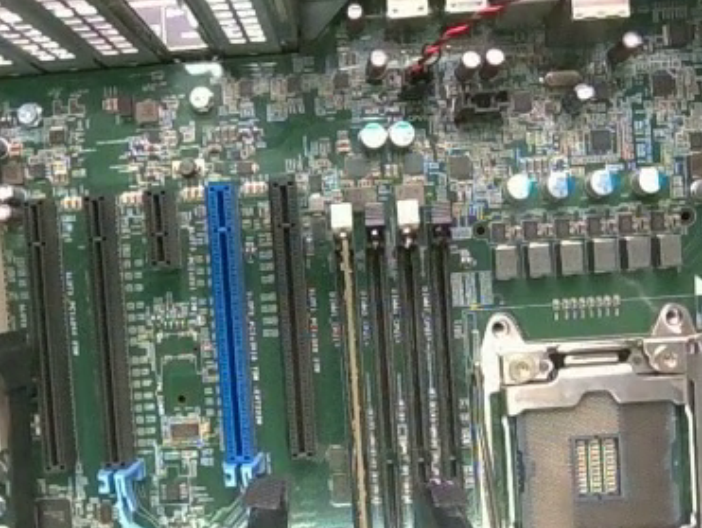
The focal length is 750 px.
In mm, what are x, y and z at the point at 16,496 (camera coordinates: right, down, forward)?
(-109, 76, 235)

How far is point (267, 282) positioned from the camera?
0.248m

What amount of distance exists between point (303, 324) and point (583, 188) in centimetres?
10.2

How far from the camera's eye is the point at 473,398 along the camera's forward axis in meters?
0.247

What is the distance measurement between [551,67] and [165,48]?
125 mm

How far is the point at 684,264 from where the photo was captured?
24.7cm

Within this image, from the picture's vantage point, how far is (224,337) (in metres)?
0.238

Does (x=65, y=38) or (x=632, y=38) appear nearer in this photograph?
(x=65, y=38)

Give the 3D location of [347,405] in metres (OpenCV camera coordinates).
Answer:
(-0.001, 0.047, 0.246)

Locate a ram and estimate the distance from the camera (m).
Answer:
(360, 466), 0.243 m

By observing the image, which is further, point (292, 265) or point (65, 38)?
point (292, 265)

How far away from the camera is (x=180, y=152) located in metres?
0.247

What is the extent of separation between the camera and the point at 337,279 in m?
0.247

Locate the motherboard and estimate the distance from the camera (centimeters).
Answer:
(188, 152), 24.7 centimeters

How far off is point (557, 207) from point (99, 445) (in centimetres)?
17.3

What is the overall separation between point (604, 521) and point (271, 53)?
18.9 cm

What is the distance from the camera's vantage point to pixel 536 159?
247mm

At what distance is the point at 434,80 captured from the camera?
0.236 meters
